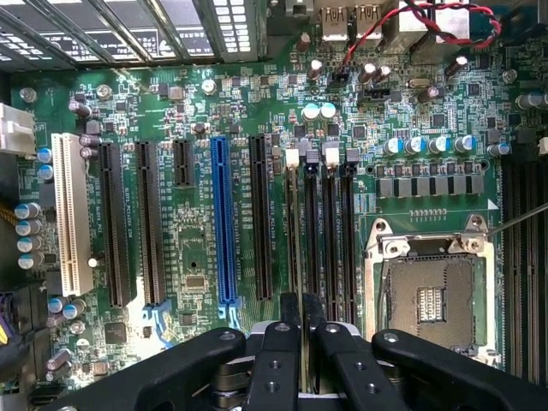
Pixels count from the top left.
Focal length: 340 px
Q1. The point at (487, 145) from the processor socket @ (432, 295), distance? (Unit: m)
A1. 0.093

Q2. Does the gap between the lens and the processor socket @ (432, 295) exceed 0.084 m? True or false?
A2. True.

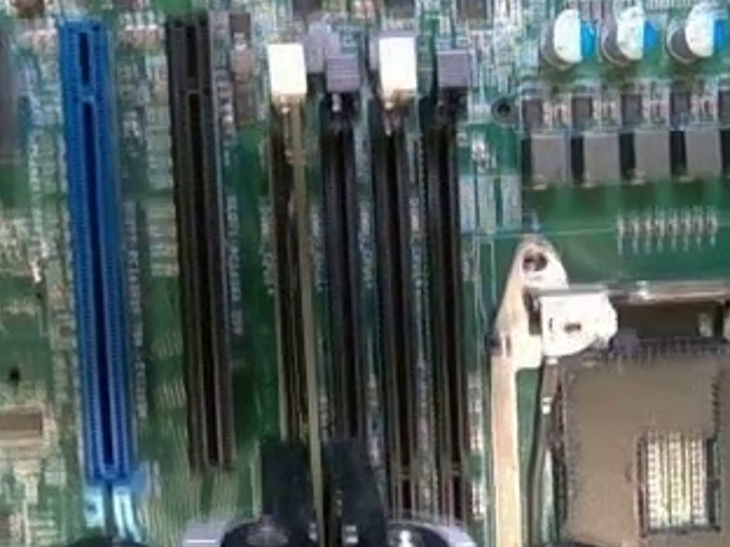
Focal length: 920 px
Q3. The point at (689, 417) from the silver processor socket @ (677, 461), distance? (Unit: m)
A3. 0.010

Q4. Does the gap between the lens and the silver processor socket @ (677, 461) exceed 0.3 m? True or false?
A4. False.

